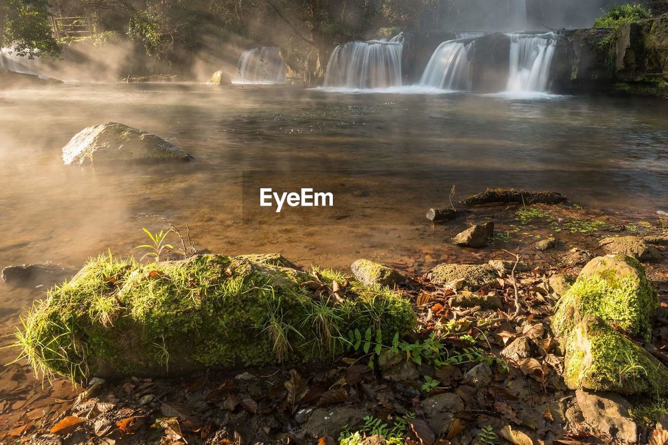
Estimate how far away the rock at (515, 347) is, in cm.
281.6
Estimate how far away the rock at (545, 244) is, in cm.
485.2
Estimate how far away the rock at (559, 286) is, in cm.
364.6
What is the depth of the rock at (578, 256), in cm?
446.1
